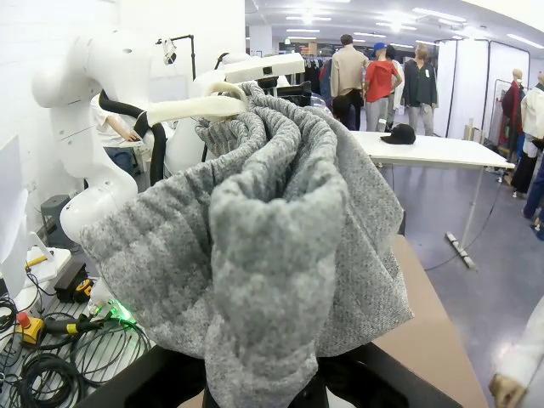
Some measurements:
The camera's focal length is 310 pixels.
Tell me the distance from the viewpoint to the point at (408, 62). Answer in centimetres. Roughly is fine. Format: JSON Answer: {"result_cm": 383}
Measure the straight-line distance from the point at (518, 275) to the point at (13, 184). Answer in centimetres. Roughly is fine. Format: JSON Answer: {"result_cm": 312}
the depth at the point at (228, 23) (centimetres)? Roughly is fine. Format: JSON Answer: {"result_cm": 355}
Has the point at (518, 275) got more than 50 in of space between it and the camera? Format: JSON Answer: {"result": true}
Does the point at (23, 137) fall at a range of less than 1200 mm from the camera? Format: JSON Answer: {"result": false}
